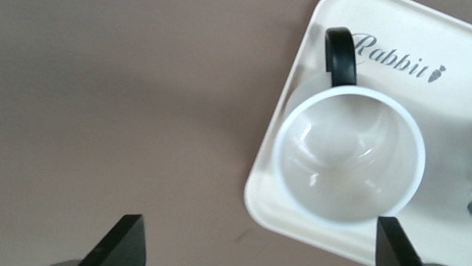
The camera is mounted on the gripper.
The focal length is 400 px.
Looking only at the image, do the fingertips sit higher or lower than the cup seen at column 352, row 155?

Lower.

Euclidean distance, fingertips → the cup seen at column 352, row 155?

7.1 inches.

